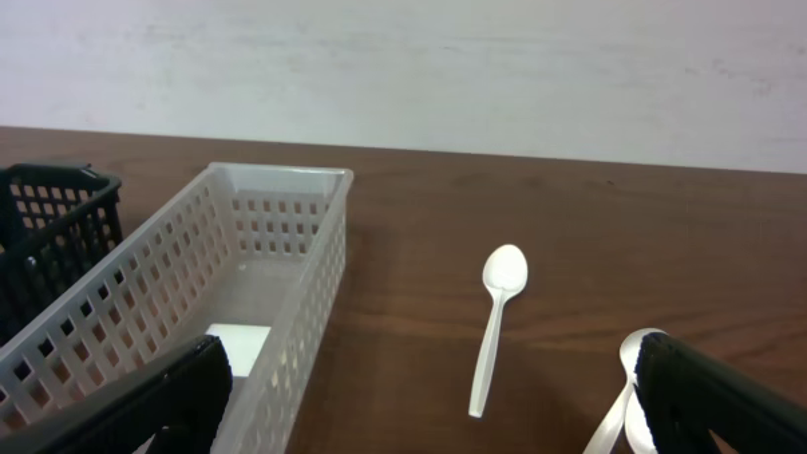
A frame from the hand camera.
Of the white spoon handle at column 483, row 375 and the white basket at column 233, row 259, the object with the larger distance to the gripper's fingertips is the white basket.
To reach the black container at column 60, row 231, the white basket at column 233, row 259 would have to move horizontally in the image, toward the left.
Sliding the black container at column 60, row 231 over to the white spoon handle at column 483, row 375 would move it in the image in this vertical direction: down.
